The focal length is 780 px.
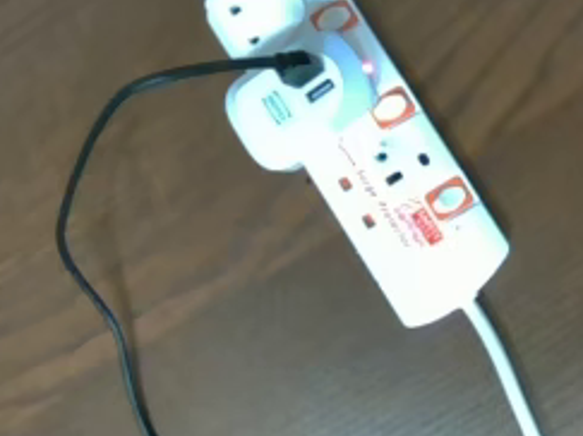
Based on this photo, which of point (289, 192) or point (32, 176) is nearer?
point (289, 192)

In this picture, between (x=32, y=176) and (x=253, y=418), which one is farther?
(x=32, y=176)

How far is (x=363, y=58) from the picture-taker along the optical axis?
15.55 inches

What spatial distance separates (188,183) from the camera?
43.9cm

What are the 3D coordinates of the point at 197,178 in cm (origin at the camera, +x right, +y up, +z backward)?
(-5.2, 2.2, -43.7)

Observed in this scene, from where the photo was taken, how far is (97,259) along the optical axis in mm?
450

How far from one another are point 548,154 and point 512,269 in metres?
0.061

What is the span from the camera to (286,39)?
39.7cm

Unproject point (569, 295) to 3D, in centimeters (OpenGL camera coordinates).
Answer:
(14.2, -4.0, -39.5)

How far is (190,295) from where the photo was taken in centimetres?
43.8

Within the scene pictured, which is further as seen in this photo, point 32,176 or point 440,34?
point 32,176

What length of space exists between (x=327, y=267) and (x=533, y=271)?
108 millimetres

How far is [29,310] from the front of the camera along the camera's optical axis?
46.0cm

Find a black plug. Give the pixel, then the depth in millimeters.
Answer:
[305,70], 363 millimeters

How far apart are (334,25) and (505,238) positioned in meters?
0.139

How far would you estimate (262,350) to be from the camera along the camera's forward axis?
429mm

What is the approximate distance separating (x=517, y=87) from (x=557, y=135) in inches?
1.26

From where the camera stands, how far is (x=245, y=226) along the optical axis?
0.431 meters
